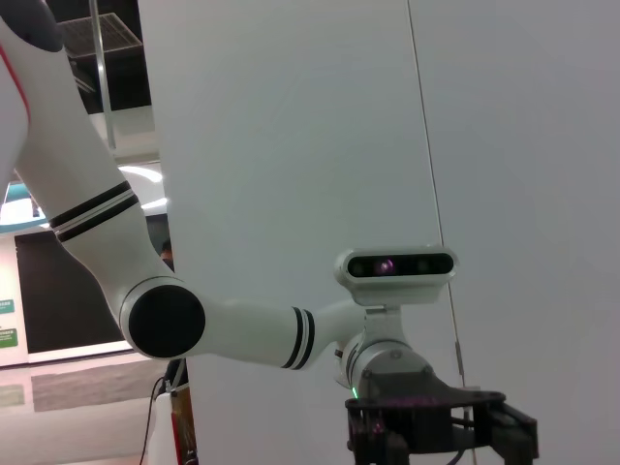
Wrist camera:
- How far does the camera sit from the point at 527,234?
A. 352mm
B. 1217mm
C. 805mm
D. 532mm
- C. 805mm
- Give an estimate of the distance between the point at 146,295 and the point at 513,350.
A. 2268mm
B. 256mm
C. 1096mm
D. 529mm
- D. 529mm
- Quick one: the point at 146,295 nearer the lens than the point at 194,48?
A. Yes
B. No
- A. Yes
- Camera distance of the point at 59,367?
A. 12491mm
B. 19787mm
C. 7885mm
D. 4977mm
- D. 4977mm
